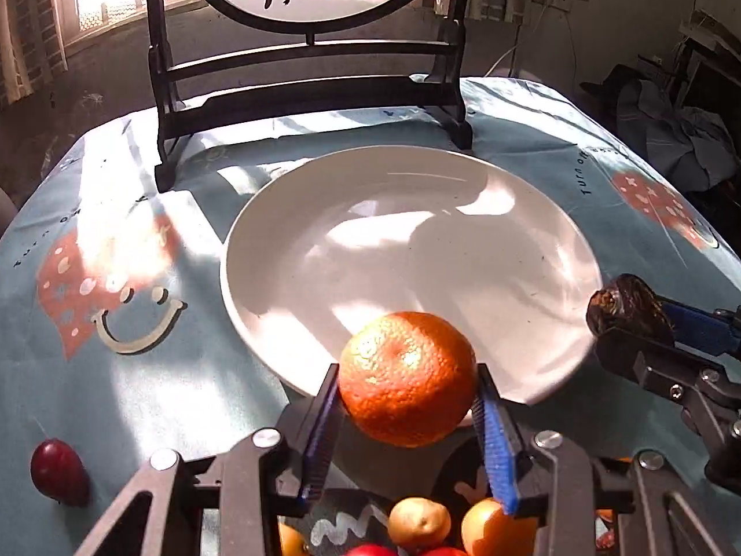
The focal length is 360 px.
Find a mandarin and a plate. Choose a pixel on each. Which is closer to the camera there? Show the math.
Mandarin: pixel (407, 372), depth: about 9.9 cm
Plate: pixel (356, 236), depth: about 26.9 cm
Compare the depths: 9.9 < 26.9
Answer: mandarin
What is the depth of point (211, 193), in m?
0.283
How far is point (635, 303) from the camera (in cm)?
12.4
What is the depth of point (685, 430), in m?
0.180
